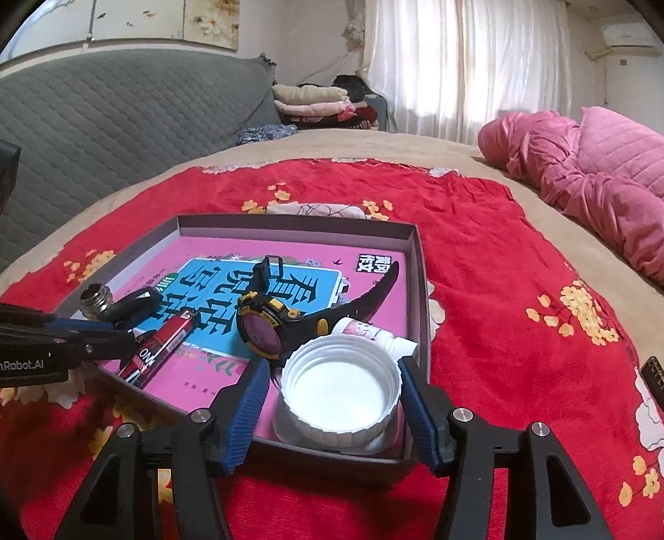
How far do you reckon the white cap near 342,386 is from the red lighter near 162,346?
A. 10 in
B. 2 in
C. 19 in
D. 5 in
D
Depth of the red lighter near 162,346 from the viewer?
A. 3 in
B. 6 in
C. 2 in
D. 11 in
B
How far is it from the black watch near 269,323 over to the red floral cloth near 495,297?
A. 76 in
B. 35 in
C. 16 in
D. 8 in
D
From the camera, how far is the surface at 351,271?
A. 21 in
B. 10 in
B
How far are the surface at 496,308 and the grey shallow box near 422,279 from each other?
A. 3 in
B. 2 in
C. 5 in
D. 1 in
A
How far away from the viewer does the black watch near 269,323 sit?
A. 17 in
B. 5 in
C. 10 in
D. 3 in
B
